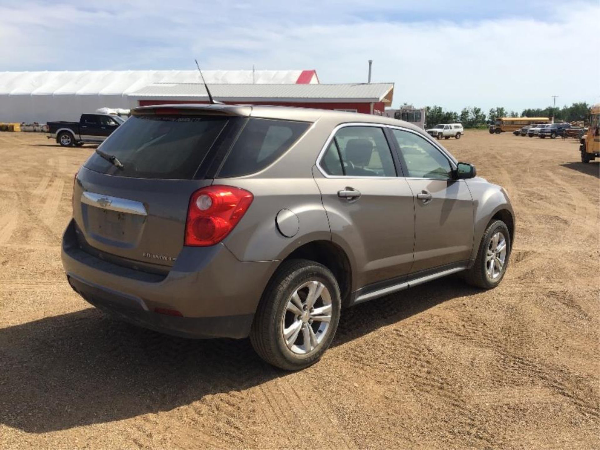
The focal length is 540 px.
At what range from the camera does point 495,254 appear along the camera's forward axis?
5.64 m

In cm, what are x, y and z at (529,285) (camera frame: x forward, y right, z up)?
(587, 250, -66)

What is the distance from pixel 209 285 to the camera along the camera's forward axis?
313 centimetres

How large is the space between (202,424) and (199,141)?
1.70 m

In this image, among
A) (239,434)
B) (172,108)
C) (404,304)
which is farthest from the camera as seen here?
(404,304)

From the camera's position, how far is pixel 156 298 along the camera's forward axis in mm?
3172

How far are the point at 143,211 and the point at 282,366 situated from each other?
4.46ft

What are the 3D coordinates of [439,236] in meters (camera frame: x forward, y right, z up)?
(4.74, 1.23, -0.10)

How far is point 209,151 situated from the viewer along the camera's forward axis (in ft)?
10.9

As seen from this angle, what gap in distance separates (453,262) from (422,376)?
159 centimetres

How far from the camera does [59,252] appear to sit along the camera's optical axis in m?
6.79

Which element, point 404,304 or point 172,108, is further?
point 404,304

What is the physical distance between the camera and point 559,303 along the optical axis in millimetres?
5324

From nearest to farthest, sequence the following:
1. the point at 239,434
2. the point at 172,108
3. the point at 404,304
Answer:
the point at 239,434 < the point at 172,108 < the point at 404,304

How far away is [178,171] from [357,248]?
1.40m

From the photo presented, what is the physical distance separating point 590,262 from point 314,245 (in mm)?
4849

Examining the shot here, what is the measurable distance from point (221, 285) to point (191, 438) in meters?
0.84

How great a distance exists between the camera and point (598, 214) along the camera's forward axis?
10750mm

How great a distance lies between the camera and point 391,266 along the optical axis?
4.28 m

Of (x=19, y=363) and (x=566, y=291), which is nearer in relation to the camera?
(x=19, y=363)

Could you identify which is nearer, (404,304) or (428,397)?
(428,397)

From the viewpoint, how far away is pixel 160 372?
364cm

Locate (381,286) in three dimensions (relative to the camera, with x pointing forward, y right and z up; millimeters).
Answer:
(4285, 644, -490)
